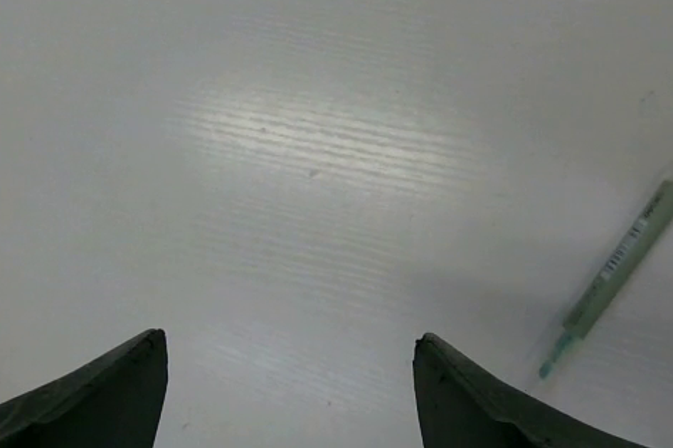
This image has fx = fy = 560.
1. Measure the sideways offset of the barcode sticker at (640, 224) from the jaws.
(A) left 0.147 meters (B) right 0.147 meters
(B)
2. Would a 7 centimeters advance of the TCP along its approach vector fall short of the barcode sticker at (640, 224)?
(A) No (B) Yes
(B)
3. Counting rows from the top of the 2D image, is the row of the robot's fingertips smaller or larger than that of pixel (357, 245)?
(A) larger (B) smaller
(A)
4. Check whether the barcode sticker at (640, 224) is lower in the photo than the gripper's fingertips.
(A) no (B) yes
(A)
